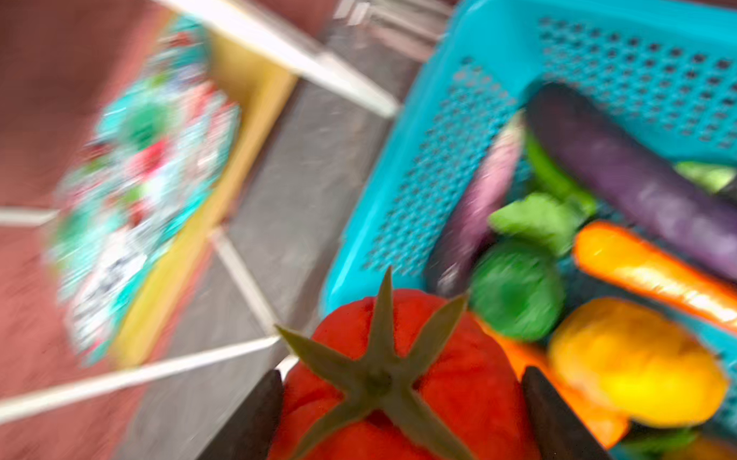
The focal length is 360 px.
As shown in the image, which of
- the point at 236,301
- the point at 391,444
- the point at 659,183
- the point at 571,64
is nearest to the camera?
the point at 391,444

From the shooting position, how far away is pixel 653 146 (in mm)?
243

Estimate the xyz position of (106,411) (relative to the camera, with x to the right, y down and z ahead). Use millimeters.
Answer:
(-405, 259, 634)

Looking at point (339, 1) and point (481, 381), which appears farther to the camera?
point (339, 1)

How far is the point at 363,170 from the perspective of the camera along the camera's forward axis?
401 mm

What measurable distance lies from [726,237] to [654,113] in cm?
8.3

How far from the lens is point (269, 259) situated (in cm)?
48.0

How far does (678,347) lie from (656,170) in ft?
0.319

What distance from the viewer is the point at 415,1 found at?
41.3 centimetres

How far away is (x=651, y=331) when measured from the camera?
20.1cm

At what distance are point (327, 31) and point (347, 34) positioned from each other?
37 mm

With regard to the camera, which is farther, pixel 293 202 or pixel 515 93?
pixel 293 202

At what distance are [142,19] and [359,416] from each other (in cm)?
41.9

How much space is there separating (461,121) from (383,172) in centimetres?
7.3

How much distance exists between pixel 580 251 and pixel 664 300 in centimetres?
5.3

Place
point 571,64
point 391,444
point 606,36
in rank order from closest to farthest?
point 391,444, point 606,36, point 571,64

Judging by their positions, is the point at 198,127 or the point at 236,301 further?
the point at 236,301

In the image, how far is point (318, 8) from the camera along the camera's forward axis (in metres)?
0.468

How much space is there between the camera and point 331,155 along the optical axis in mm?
431

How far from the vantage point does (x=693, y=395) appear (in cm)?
18.6

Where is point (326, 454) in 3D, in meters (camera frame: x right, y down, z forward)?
(-0.008, 0.043, 0.082)

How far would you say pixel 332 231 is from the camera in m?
0.422

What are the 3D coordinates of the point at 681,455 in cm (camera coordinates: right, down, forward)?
(17.2, 11.5, 20.1)
